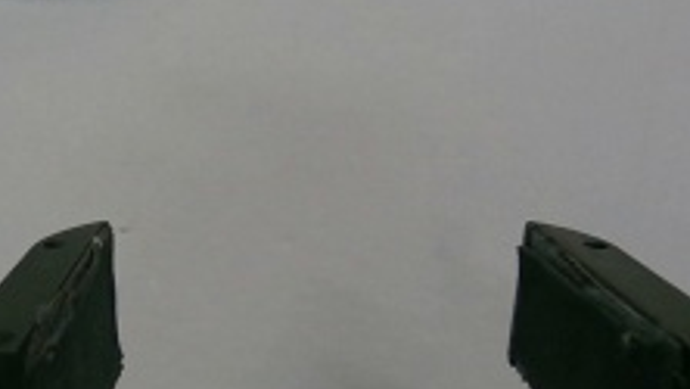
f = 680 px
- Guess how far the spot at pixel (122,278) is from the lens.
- approx. 0.143 m
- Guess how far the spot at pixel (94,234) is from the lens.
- approx. 0.084 m
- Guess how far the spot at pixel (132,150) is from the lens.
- approx. 0.163 m
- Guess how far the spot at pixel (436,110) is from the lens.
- approx. 0.178 m
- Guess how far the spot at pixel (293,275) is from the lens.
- approx. 0.148 m
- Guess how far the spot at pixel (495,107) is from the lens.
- approx. 0.180 m
